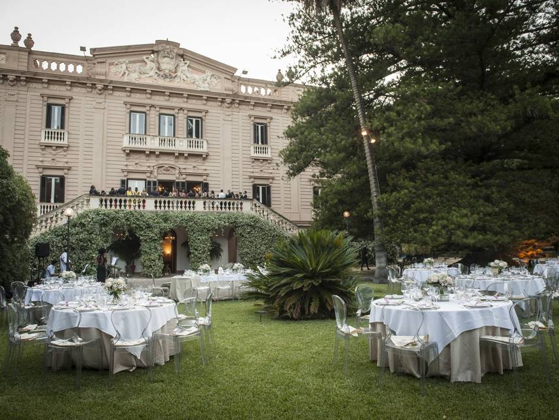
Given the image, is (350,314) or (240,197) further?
(240,197)

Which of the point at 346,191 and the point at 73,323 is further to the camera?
the point at 346,191

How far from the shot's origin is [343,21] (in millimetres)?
16935

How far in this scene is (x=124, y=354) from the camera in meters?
5.96

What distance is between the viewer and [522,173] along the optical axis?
14.5 m

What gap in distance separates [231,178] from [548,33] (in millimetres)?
16320

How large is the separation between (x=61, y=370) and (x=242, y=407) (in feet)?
10.3

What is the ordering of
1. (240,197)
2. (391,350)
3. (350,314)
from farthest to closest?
1. (240,197)
2. (350,314)
3. (391,350)

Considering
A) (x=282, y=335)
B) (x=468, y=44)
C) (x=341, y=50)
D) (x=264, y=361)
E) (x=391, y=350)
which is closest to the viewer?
(x=391, y=350)

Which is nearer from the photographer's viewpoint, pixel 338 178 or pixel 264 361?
pixel 264 361

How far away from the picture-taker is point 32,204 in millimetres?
14490

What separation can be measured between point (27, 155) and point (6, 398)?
19392 mm

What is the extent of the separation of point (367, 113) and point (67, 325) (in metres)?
13.5

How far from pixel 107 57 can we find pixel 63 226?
10.2 m

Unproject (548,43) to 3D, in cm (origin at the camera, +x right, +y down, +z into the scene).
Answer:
(971, -599, 1512)

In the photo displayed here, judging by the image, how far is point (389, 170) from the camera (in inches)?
650

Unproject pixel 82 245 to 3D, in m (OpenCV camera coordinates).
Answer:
(-8.25, 1.50, 17.75)

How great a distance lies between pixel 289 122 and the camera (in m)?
25.8

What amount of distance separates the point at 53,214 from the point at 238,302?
979cm

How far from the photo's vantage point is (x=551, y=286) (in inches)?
341

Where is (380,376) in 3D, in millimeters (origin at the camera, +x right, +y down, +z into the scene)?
(1228, 2020, 5117)

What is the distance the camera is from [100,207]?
1868 cm

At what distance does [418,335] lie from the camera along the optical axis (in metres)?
5.32
